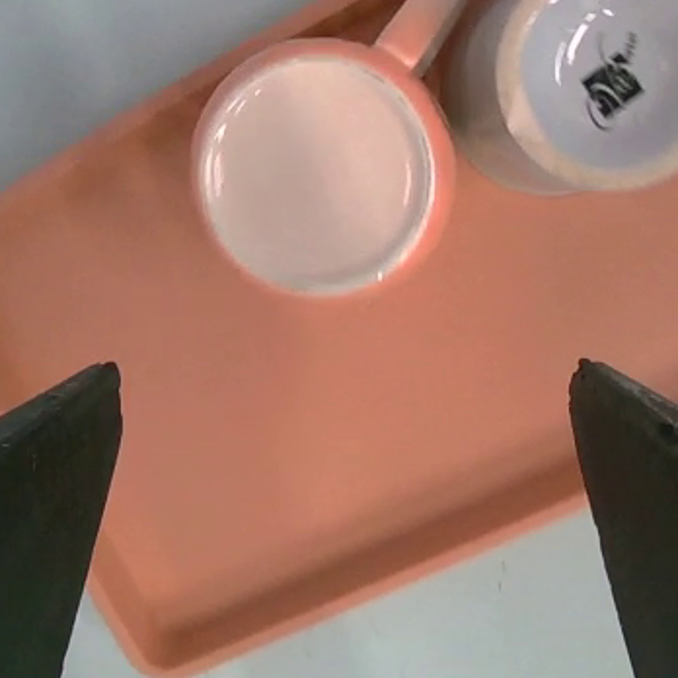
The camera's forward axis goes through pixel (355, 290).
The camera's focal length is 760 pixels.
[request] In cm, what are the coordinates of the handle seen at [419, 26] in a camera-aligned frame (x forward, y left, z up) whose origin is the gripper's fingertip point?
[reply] (8.8, -2.4, 10.0)
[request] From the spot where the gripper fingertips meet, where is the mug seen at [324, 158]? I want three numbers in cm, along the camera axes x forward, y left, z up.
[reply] (7.6, 0.6, 5.6)
